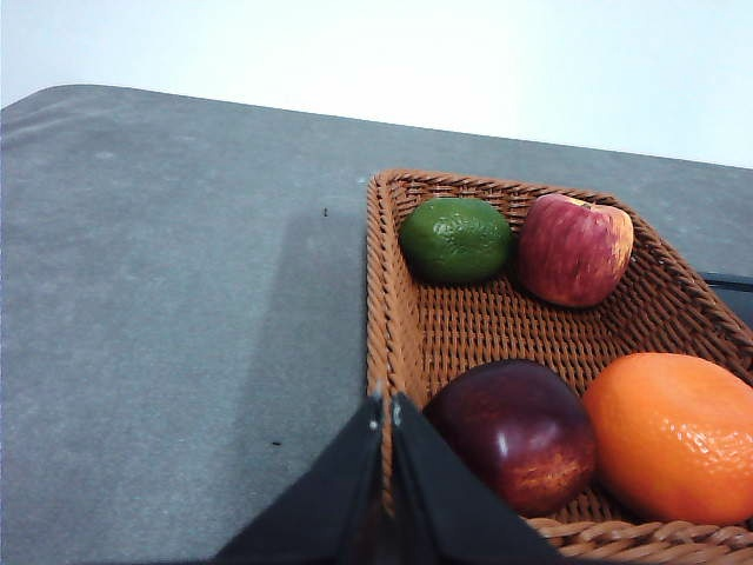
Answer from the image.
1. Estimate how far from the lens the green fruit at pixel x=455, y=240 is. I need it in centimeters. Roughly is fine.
It's 34 cm away.
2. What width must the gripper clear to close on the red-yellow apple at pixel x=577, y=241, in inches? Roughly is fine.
About 3 in across.
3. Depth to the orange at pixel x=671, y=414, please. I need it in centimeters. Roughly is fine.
Close to 21 cm.
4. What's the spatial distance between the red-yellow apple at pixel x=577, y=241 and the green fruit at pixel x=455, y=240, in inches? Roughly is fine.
Close to 3 in.
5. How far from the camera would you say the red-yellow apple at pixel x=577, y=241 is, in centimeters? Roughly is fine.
33 cm or so.
